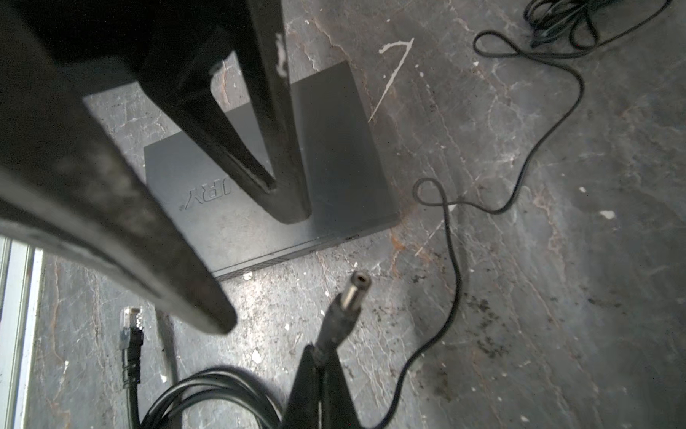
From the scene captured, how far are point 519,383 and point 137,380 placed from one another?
22.3cm

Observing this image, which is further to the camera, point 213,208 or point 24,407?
point 24,407

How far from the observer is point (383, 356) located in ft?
0.507

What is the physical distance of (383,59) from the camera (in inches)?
7.46

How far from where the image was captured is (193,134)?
0.328 ft

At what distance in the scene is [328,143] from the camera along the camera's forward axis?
0.514ft

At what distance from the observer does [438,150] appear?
0.563 ft

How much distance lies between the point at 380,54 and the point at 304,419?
0.206m

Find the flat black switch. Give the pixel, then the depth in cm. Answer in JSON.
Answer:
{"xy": [340, 172], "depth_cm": 15.2}

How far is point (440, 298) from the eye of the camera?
0.156 metres

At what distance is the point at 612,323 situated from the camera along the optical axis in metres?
0.143

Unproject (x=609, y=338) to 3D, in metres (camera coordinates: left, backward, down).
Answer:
(-0.135, -0.142, 0.059)

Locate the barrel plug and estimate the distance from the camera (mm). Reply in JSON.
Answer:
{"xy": [348, 298], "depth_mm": 67}

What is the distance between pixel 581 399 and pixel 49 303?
0.371 m

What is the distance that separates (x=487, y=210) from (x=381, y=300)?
8.1 cm

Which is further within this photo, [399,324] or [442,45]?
[442,45]

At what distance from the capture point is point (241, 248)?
0.500 ft

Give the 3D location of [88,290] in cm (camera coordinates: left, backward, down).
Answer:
(20.7, -19.3, 5.8)

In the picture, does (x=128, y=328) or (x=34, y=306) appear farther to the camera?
(x=34, y=306)
